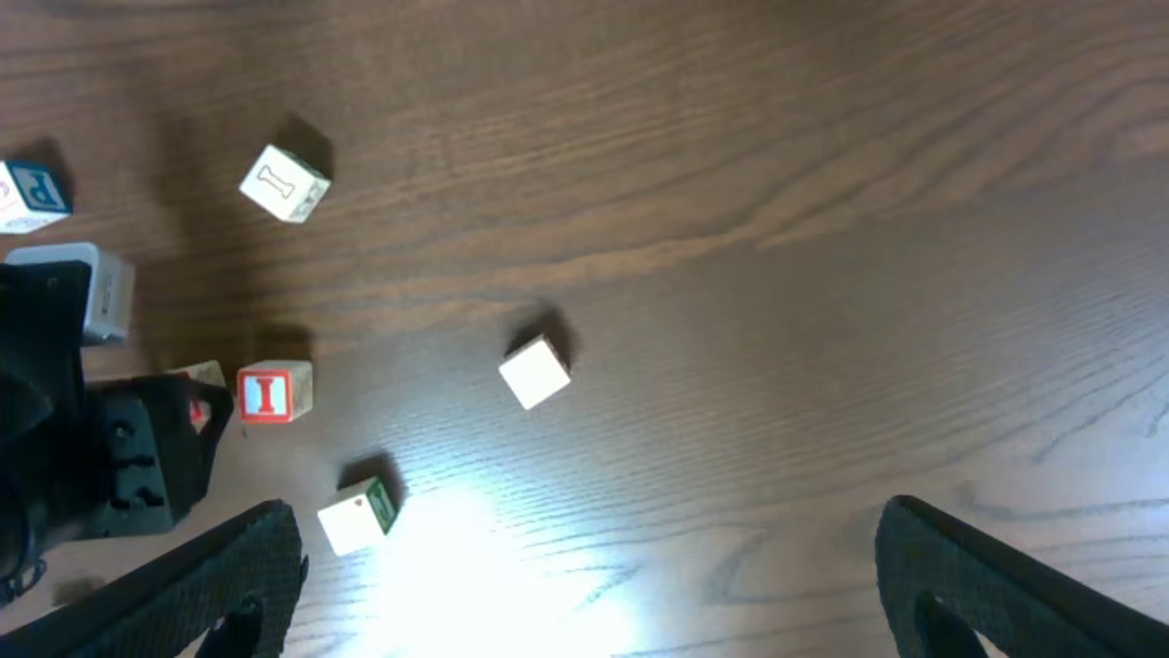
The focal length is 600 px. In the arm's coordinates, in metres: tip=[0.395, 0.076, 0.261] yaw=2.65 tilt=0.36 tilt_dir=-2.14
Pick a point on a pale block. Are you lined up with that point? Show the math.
Pale block: pixel (534, 371)
Going straight down, the gripper lands at: (568, 352)
Offset right in the picture ≈ -0.019 m
Offset up in the picture ≈ -0.008 m
Picture right, in the arm's axes = (cos(yaw), sin(yaw)) = (cos(2.65), sin(2.65)) = (-0.882, 0.472)
Picture up, in the arm's axes = (-sin(yaw), cos(yaw)) = (-0.472, -0.882)
Move = offset right × picture right + offset up × picture up = -0.019 × (-0.882, 0.472) + (-0.008) × (-0.472, -0.882) = (0.021, -0.002) m
Goal = tip + move = (0.395, 0.076) + (0.021, -0.002) = (0.416, 0.074) m
Length of the move = √(0.021² + (-0.002)²) = 0.021 m
Lined up (within 0.02 m)? 0.021 ≥ 0.02, so no
